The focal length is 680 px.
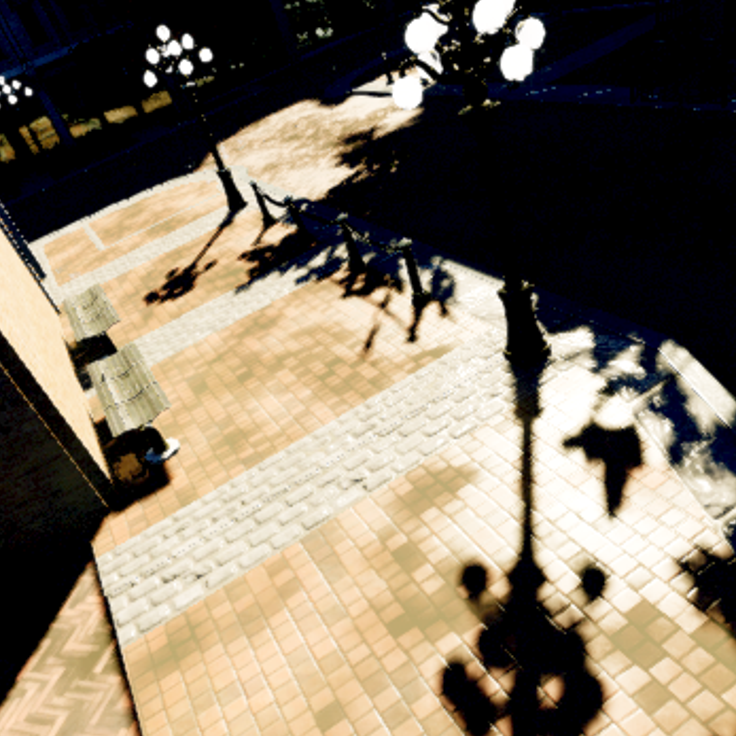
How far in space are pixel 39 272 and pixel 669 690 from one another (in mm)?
15845

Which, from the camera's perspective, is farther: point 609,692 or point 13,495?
point 13,495

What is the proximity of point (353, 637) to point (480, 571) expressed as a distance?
112 centimetres

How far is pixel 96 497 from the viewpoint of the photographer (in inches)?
288

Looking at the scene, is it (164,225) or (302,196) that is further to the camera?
(164,225)

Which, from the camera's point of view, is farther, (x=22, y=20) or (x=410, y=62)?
(x=22, y=20)

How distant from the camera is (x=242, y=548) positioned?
20.5 feet

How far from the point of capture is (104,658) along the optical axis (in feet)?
19.1

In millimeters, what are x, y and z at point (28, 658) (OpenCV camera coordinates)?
(-3175, 2740, 6101)

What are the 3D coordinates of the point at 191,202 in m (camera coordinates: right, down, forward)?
(-4.43, -4.06, 17.64)

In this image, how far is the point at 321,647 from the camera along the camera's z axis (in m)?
5.05

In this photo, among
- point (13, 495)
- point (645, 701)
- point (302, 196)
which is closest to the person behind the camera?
point (645, 701)

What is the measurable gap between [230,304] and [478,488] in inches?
258

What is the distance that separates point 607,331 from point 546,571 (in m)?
3.25

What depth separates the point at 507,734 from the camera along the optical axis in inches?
160

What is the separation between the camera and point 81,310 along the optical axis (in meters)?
11.7

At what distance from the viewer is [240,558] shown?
6.14m

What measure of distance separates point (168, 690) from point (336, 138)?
16.2m

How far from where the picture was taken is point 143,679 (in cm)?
533

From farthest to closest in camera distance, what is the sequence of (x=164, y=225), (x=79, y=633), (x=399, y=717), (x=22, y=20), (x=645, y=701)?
1. (x=22, y=20)
2. (x=164, y=225)
3. (x=79, y=633)
4. (x=399, y=717)
5. (x=645, y=701)

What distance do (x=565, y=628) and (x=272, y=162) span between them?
16.6 metres

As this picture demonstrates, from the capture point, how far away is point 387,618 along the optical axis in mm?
5106

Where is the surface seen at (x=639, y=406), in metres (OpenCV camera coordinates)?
(2.50, 0.38, 6.22)
